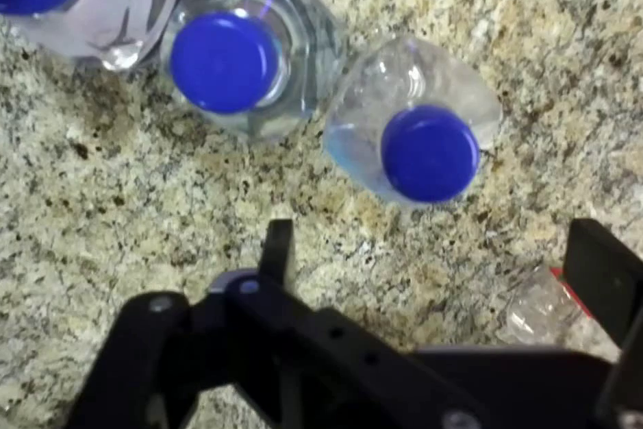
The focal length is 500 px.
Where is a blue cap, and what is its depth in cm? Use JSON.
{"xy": [429, 151], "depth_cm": 15.3}
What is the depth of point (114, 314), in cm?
38.4
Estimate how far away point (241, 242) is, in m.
0.362
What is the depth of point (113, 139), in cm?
33.8
